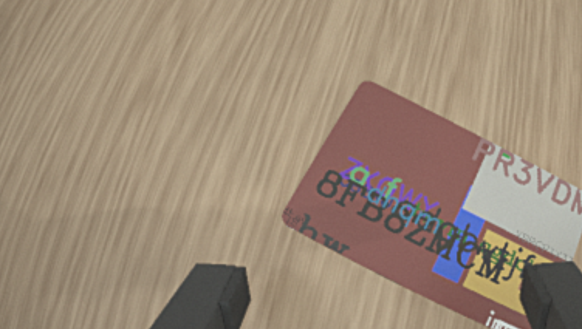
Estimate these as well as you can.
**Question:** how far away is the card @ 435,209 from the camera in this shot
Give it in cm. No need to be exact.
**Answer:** Approximately 14 cm.

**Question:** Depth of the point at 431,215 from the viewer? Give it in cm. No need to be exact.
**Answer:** 14 cm from the camera.

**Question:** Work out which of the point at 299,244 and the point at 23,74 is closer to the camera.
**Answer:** The point at 299,244 is closer to the camera.

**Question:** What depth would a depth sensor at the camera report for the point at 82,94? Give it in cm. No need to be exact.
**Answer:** It's about 16 cm away.

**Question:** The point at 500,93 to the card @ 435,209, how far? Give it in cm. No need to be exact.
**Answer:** roughly 5 cm

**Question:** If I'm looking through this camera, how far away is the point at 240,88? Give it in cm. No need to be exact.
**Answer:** 15 cm, roughly.

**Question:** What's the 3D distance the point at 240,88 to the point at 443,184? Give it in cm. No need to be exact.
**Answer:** It comes to 7 cm.

